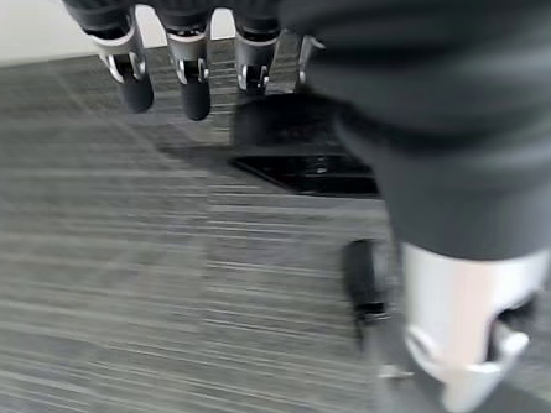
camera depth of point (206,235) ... 72.3 cm.
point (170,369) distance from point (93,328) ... 18.6 cm.
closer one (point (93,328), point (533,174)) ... Point (533,174).
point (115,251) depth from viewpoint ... 76.4 cm.
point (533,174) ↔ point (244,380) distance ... 71.8 cm.
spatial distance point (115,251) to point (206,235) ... 20.1 cm.
